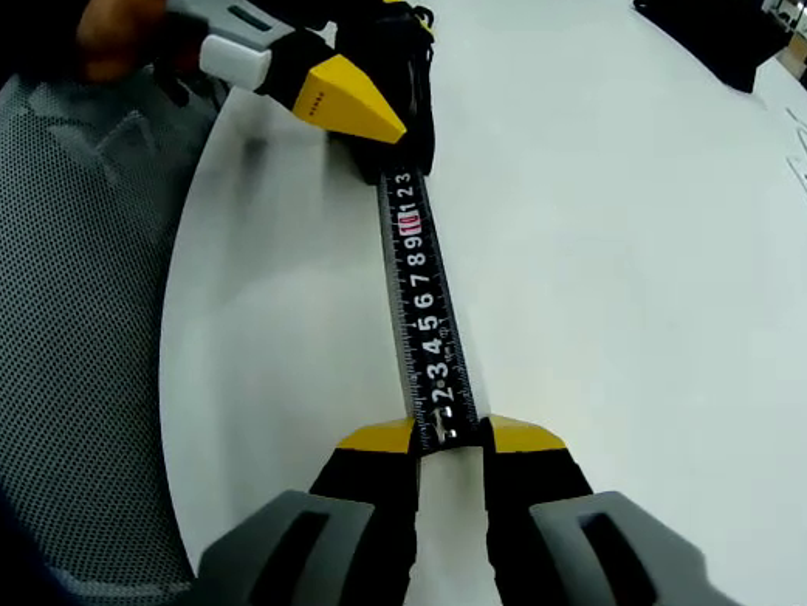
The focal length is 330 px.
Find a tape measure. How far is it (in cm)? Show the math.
Location: (426, 337)
Edge pixels: (392, 315), (451, 301)
Size in pixels = sqrt((451 - 392)^2 + (315 - 301)^2) = 61 px
Actual size ≈ 2.6 cm
Distance from the camera = focal length * actual size / size in pixels = 330 * 2.6 / 61 = 14.1 cm
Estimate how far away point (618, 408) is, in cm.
12.2
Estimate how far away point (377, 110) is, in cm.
12.5
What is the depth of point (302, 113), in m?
0.12
